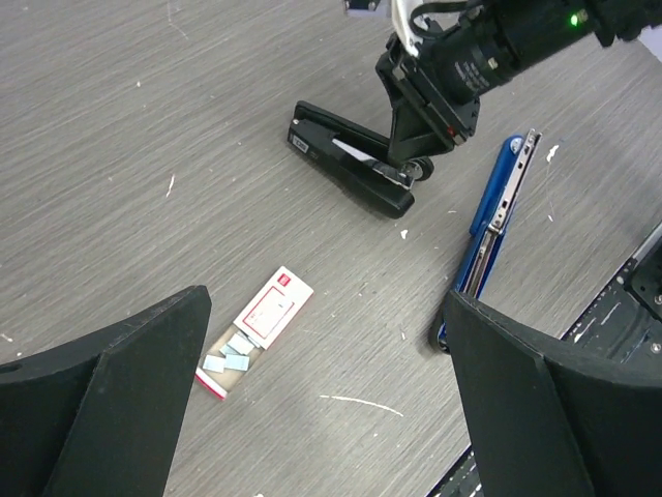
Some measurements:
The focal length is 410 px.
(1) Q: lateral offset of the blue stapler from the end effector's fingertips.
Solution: Measured left/right from the fingertips, the blue stapler sits 171 millimetres right.
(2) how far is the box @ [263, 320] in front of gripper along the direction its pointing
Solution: The axial distance from the jaws to the box is 100 millimetres.
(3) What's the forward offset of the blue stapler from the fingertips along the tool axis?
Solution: Along where the gripper points, the separation between its tips and the blue stapler is 215 millimetres.
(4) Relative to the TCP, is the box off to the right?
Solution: no
